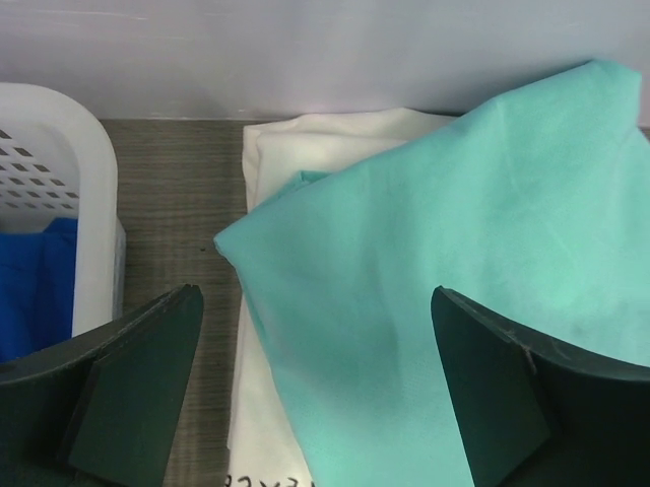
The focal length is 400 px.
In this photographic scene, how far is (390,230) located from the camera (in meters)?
0.192

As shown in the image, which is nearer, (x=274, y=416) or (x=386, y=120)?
(x=274, y=416)

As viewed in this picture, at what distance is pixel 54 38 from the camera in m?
0.180

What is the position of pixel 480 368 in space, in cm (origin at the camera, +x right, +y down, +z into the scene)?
(4.1, 3.2, 10.4)

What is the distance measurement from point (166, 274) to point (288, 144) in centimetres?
11.5

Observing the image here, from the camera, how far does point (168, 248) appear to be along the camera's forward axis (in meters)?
0.255

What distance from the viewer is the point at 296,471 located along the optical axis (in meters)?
0.190

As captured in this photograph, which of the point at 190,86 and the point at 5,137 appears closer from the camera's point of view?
the point at 5,137

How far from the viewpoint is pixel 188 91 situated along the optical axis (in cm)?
23.0

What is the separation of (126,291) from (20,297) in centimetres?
6.7

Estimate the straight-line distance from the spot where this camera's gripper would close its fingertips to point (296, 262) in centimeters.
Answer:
4.2

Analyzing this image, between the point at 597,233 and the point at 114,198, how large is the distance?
0.229m

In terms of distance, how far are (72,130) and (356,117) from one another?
6.32 inches

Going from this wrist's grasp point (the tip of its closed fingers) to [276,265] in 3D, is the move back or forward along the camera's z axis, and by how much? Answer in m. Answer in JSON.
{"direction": "forward", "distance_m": 0.038}

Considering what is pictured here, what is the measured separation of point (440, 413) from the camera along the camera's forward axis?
0.610ft

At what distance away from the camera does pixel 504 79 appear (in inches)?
8.65

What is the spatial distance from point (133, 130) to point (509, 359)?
0.262 metres

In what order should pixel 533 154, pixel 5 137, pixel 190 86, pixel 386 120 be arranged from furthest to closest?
pixel 386 120 → pixel 190 86 → pixel 533 154 → pixel 5 137

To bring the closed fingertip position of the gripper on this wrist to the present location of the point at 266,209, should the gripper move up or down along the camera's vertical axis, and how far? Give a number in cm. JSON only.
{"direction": "up", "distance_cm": 3.5}

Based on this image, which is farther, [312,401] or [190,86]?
[190,86]

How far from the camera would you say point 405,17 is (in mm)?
170

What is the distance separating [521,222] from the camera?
19.9cm

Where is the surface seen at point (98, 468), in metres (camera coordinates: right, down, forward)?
(-0.046, 0.045, 0.080)

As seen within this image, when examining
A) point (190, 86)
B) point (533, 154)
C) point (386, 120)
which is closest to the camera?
point (533, 154)

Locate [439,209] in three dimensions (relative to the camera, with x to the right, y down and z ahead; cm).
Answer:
(5.5, -1.8, 19.3)

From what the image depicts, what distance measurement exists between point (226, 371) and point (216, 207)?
0.105 meters

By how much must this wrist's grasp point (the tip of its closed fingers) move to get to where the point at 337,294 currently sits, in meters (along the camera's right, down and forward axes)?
(0.009, 0.005, 0.039)
